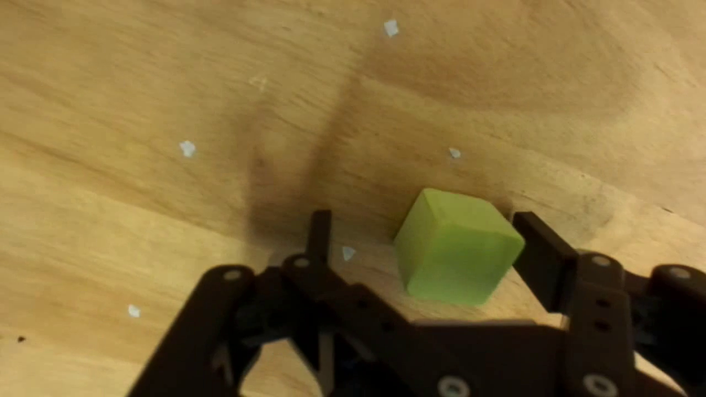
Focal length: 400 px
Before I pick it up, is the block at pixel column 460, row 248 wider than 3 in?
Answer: no
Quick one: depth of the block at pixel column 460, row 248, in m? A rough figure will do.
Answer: Its depth is about 0.13 m.
